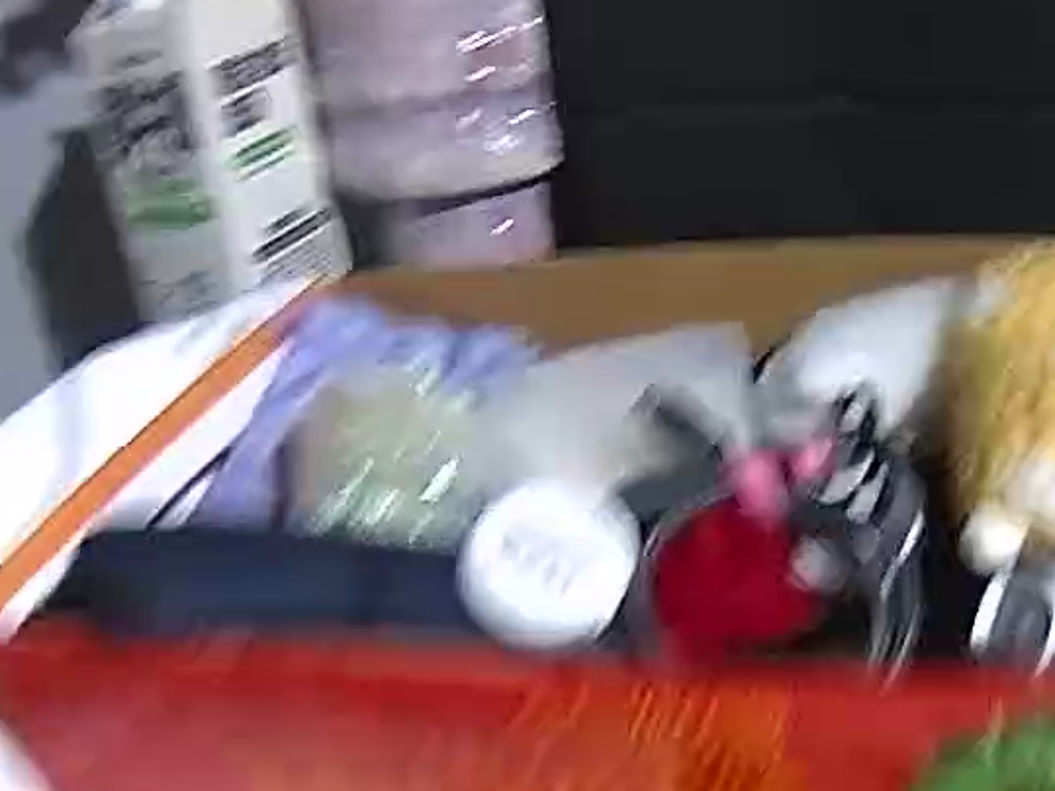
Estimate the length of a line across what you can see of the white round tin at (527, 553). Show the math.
True size ≈ 4.0 cm
Endpoints: (471, 525), (622, 601)
Apparent size = sqrt((622 - 471)^2 + (601 - 525)^2) = 169 px
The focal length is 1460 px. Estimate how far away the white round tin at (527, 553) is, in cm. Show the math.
Depth = focal length * true size / apparent size = 1460 * 4.0 / 169 = 34.6 cm
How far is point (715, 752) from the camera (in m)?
0.289
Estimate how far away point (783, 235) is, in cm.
56.1
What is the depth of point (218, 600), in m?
0.317
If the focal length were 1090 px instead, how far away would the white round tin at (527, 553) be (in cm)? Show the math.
Depth = focal length * true size / apparent size = 1090 * 4.0 / 169 = 25.8 cm
